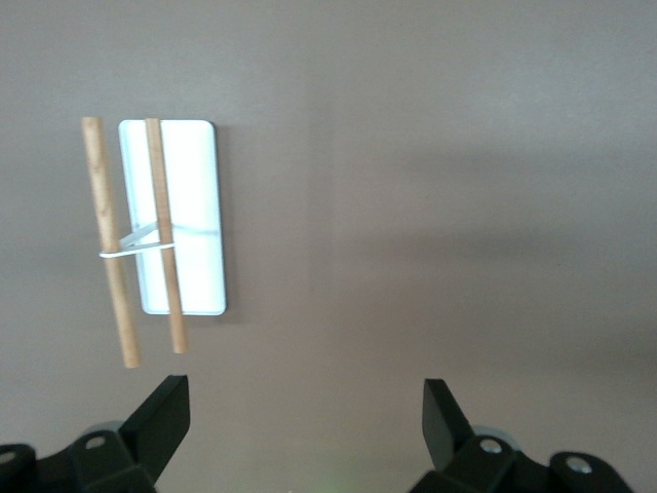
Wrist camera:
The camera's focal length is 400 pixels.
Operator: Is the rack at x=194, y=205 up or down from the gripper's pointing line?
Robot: up
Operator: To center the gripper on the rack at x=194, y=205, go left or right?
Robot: left
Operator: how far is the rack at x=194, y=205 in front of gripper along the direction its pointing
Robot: 32.1 centimeters
